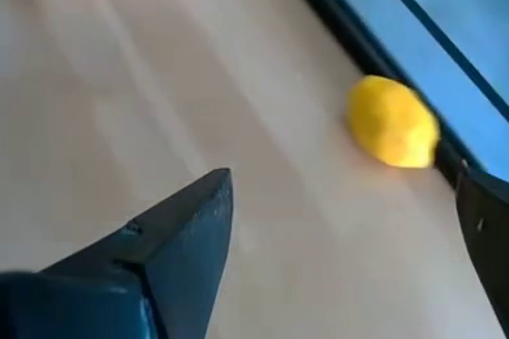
distance from fingertips to the yellow lemon at 394,126 ... 7 inches
